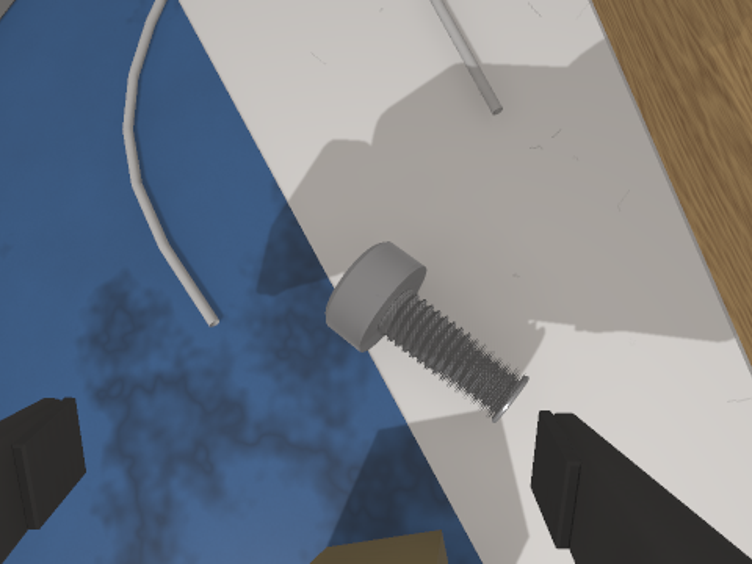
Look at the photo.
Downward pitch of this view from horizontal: 74 deg
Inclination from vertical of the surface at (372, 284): 88 deg
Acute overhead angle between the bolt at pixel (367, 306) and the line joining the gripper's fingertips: 38 deg
